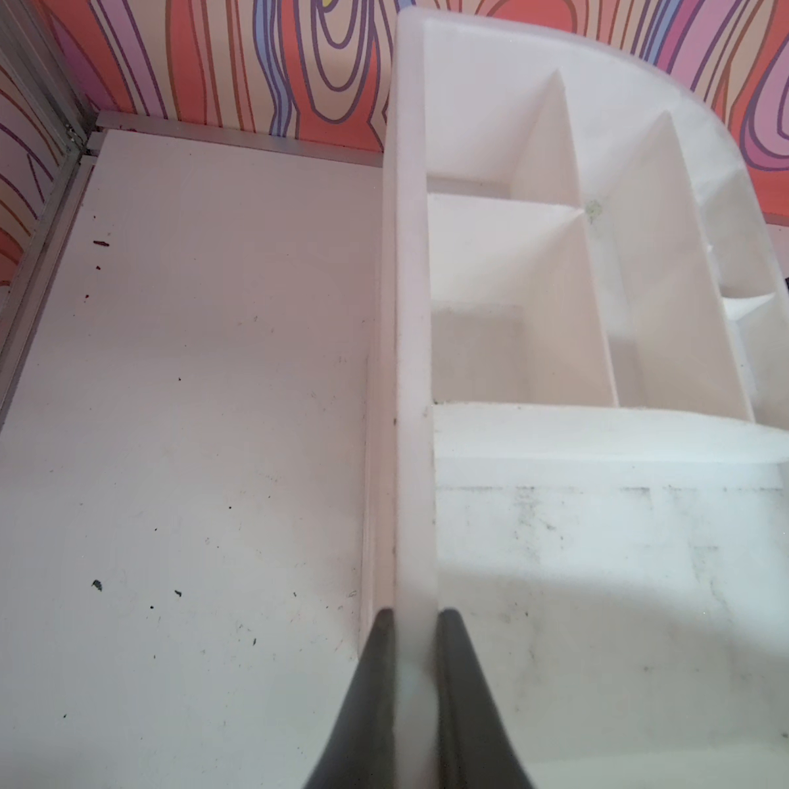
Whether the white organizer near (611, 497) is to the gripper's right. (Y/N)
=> Y
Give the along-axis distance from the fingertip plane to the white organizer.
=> Looking down the gripper's axis, the fingertips are behind the white organizer by 6.9 centimetres.
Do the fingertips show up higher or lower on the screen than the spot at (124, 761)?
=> The fingertips are higher in the photo.
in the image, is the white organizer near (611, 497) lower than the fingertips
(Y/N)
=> N.
